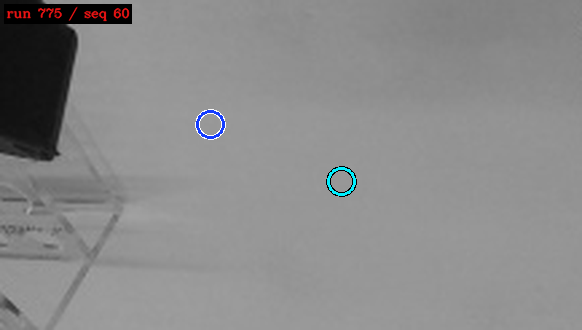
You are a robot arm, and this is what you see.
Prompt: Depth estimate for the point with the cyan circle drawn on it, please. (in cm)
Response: The point with the cyan circle drawn on it sits about 23.3 cm away.

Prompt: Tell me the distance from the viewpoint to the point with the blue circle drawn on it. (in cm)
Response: Looks like 22.9 cm.

